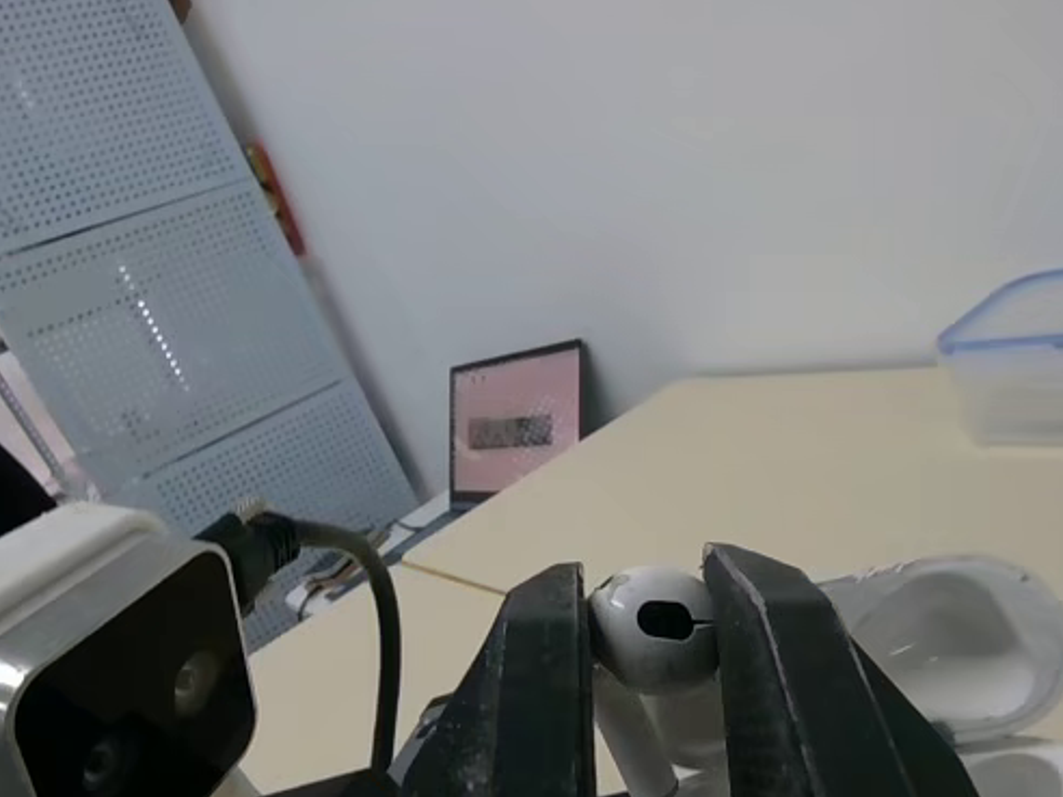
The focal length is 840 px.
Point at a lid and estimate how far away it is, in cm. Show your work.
Position in the image: (966, 631)
Edges: (905, 564), (1043, 713)
Span in pixels = sqrt((1043 - 905)^2 + (713 - 564)^2) = 203 px
Actual span: about 2.0 cm
Depth = focal length * actual span / span in pixels = 840 * 2.0 / 203 = 8.3 cm
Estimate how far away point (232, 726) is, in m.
0.14
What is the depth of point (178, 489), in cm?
123.4
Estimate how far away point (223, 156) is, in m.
1.20
